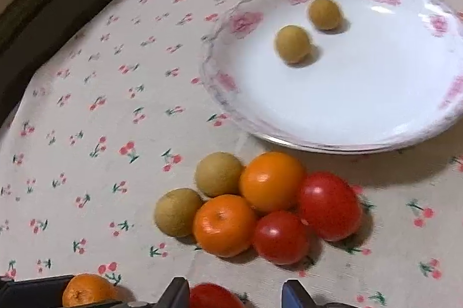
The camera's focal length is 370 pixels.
### To push the white floral plate at column 386, row 82 off the farther of the photo's left and right edges, which side of it do I poke, right or left?
(A) left
(B) right
B

### Is the pixel column number of the white floral plate at column 386, row 82 lower than that of the image's centre column?
(A) no
(B) yes
A

